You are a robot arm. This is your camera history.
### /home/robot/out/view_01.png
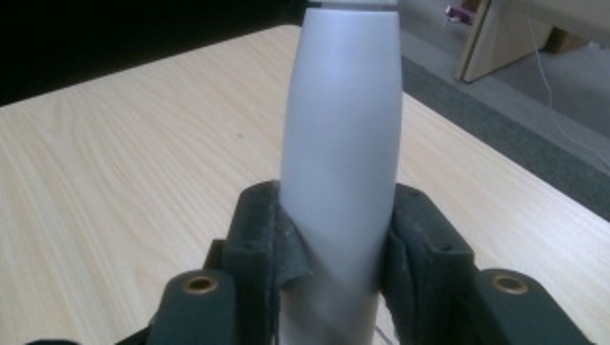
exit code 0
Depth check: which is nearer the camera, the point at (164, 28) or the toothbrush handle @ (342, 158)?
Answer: toothbrush handle @ (342, 158)
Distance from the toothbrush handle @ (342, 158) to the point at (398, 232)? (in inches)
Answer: 0.8
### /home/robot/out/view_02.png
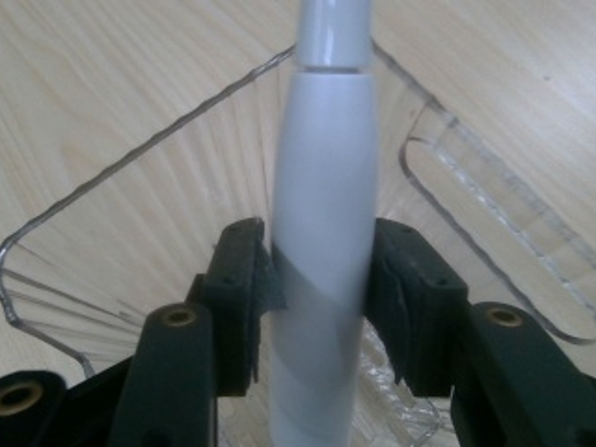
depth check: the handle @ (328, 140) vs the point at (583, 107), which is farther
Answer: point at (583, 107)
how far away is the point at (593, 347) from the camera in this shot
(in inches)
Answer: 7.3
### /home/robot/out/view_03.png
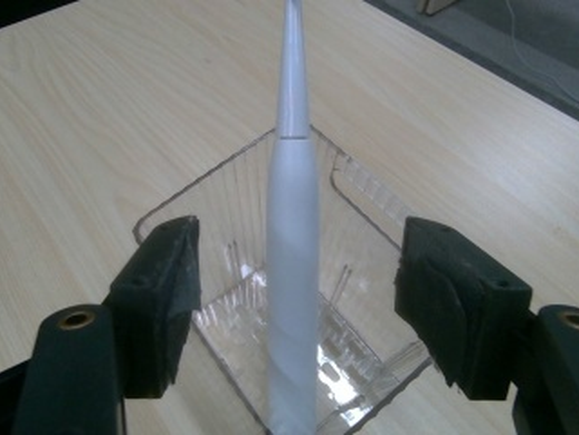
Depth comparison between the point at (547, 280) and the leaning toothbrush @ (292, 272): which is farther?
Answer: point at (547, 280)
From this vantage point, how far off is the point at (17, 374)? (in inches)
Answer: 2.4
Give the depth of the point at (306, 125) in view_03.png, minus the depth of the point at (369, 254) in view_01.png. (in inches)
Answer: 3.2
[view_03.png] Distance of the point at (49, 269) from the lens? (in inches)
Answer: 10.2
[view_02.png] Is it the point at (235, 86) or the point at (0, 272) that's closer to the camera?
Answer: point at (0, 272)
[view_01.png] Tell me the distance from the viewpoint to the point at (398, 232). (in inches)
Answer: 3.5
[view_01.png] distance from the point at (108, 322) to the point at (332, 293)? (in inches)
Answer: 10.1
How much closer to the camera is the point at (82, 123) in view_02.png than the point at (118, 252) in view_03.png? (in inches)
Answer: 2.1
